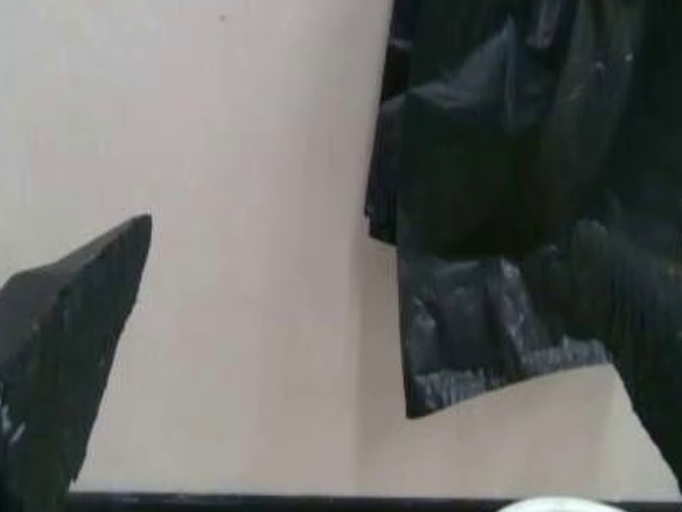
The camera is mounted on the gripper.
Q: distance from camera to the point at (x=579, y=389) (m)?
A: 0.706 m.
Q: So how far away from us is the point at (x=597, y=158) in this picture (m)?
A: 0.504 m.
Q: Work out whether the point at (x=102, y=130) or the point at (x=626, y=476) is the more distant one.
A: The point at (x=626, y=476).
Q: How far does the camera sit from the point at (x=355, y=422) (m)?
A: 0.672 m.
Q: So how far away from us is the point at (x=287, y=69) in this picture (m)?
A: 0.510 m.
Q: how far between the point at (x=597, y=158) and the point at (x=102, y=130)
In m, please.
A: 0.471 m.
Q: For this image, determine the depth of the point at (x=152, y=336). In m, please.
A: 0.587 m.
